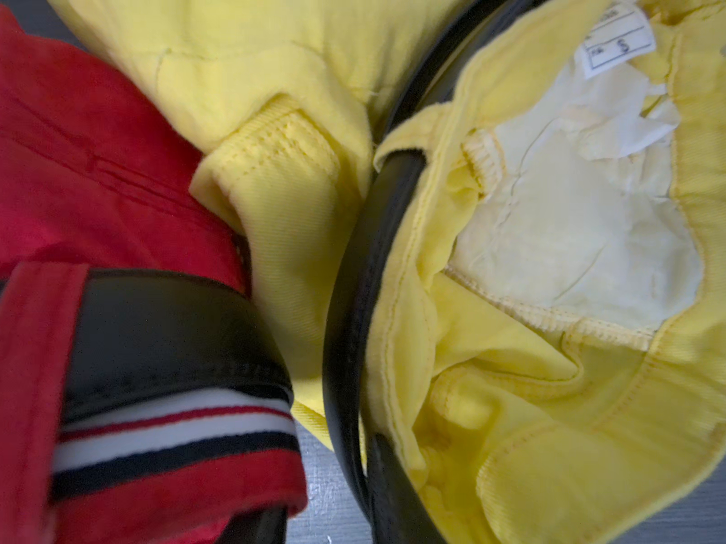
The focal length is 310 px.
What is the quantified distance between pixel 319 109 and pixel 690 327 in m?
0.202

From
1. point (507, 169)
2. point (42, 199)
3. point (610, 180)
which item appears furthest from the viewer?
point (610, 180)

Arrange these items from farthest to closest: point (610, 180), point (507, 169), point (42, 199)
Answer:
point (610, 180)
point (507, 169)
point (42, 199)

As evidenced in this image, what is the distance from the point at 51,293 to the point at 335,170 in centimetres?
8.8

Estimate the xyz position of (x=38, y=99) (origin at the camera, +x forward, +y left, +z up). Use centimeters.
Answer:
(8.9, 10.4, 5.2)

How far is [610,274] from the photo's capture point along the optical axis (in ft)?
0.555

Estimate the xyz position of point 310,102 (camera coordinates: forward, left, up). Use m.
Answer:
(0.103, 0.018, 0.054)

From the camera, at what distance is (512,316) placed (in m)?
0.171

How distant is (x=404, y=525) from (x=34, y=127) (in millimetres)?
145

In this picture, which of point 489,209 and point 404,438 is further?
point 489,209

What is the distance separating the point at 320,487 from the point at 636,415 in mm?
166

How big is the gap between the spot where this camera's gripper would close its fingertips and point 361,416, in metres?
0.011

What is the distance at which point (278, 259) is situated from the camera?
11.3 cm

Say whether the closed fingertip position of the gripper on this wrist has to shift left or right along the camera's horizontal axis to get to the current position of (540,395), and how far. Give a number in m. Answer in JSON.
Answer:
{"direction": "right", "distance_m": 0.101}

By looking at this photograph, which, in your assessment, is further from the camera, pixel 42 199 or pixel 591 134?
pixel 591 134

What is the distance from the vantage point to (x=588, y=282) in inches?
6.66

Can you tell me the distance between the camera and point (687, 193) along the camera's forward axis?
0.171 meters

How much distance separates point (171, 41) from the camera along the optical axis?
3.57 inches

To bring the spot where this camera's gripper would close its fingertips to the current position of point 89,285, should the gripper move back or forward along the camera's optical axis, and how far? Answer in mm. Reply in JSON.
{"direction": "back", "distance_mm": 28}

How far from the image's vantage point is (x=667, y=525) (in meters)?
0.178

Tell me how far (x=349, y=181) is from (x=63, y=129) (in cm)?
9.7

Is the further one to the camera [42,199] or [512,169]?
[512,169]

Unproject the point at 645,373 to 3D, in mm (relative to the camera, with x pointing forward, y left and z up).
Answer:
(173, -147, -50)

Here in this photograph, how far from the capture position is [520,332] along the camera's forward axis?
6.44 inches

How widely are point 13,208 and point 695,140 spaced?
0.916 ft

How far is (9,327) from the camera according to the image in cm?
5.5

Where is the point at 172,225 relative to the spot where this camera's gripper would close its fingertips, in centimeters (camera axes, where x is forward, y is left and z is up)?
(1.1, 6.2, 6.7)
